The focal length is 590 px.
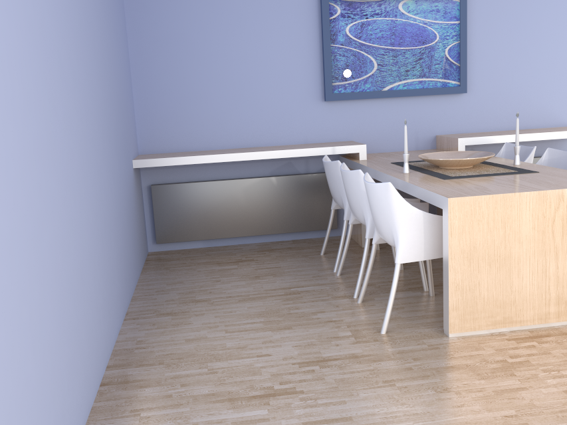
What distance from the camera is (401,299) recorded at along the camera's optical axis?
3587 mm

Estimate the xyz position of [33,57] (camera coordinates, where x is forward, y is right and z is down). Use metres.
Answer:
(2.01, -0.86, -0.53)

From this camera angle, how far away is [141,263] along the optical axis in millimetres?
4557

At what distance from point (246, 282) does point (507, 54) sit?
3.11 m

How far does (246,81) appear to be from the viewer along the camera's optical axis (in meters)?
4.92

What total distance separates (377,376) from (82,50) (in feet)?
6.83

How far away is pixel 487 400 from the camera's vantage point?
7.83 ft

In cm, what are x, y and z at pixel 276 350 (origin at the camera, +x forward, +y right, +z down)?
(295, -4, 69)

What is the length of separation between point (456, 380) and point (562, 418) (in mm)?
448

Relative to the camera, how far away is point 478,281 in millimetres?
2964

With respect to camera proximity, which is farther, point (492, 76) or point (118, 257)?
point (492, 76)

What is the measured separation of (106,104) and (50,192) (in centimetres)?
150

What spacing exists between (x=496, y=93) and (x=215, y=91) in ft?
8.12

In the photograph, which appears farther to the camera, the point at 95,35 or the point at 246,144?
the point at 246,144

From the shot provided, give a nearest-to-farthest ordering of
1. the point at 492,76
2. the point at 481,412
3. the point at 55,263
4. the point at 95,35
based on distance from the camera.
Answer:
the point at 55,263 < the point at 481,412 < the point at 95,35 < the point at 492,76

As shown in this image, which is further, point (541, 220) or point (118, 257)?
point (118, 257)

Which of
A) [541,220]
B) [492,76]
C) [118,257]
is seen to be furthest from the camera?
[492,76]

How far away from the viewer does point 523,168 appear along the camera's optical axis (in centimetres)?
373

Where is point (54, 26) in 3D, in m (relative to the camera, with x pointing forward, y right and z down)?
(2.35, -0.92, -0.75)

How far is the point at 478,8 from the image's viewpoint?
16.6ft

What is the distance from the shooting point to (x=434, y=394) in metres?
2.45

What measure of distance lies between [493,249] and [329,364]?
1.00 m

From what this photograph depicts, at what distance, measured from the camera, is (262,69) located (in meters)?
4.92
